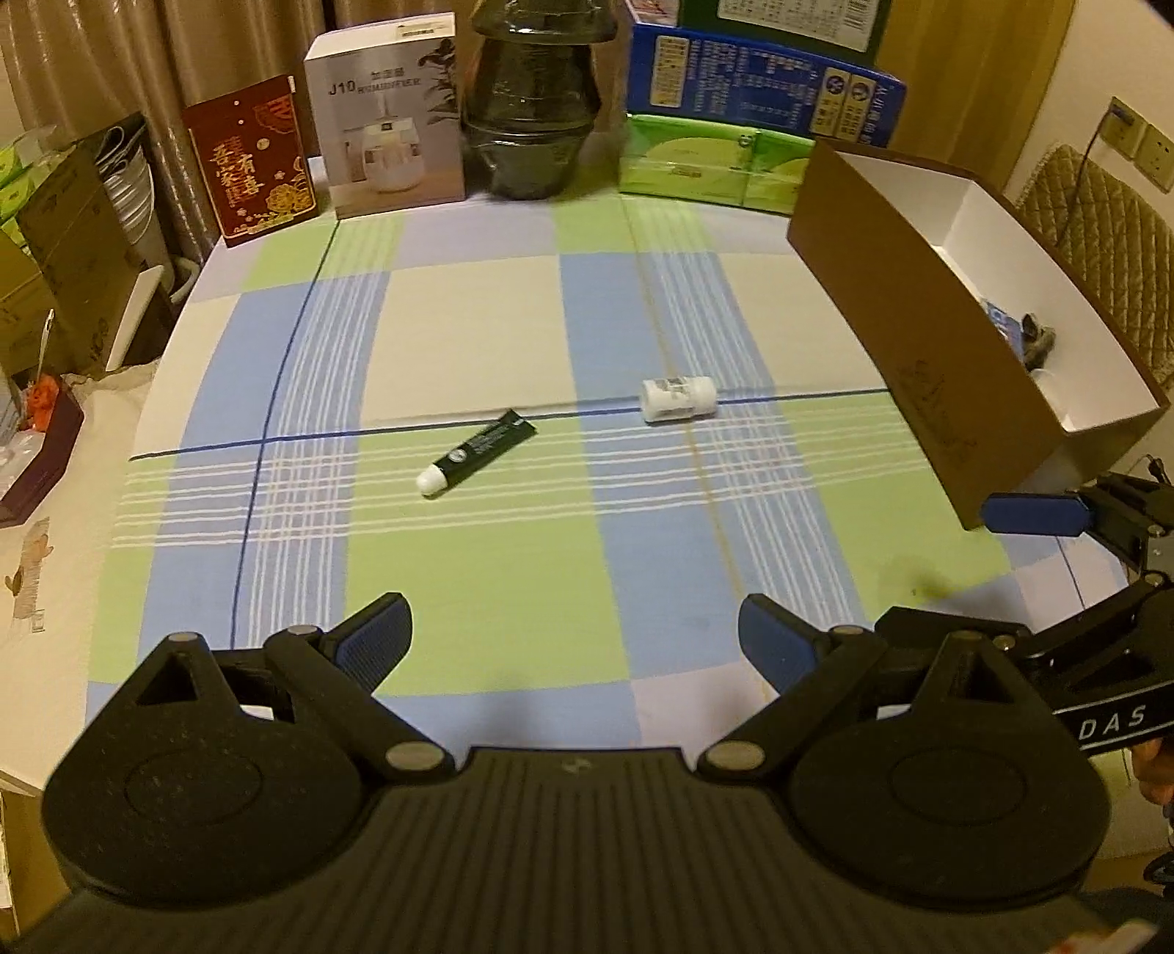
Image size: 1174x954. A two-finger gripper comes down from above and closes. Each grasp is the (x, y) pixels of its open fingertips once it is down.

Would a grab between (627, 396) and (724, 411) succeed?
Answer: Yes

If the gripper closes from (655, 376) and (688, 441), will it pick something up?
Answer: Yes

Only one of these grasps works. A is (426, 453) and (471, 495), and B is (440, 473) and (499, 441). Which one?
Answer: A

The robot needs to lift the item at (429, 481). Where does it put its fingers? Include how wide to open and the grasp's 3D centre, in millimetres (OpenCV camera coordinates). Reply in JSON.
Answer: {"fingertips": [[442, 445], [481, 481]], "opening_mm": 36, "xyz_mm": [-70, -3, 330]}

